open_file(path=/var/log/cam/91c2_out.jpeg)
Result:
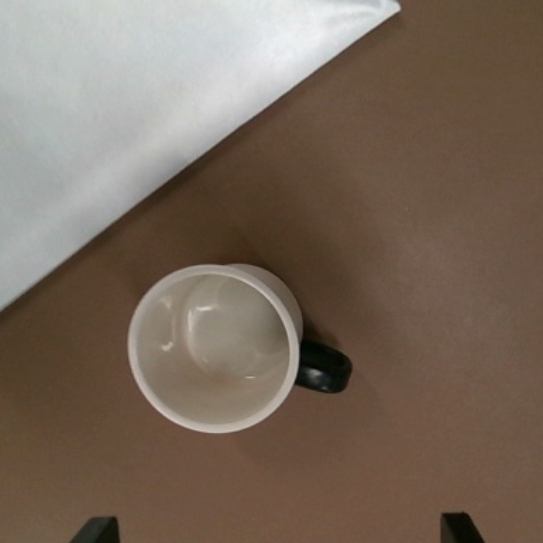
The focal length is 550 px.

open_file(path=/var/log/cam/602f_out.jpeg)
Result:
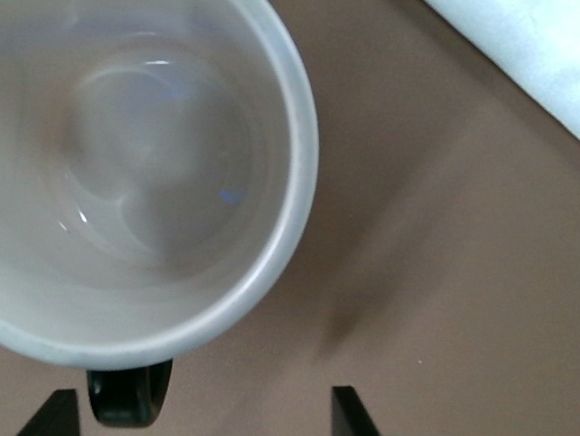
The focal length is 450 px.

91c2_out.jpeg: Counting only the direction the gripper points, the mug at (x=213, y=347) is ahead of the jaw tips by 225 mm.
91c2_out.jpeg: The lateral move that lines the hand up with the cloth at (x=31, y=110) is 182 mm left.
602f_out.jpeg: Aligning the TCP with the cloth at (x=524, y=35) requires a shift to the right.
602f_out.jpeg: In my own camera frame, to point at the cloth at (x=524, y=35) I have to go up.
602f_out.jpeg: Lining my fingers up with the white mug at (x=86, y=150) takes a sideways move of 47 mm left.
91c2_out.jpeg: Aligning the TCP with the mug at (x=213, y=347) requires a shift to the left.
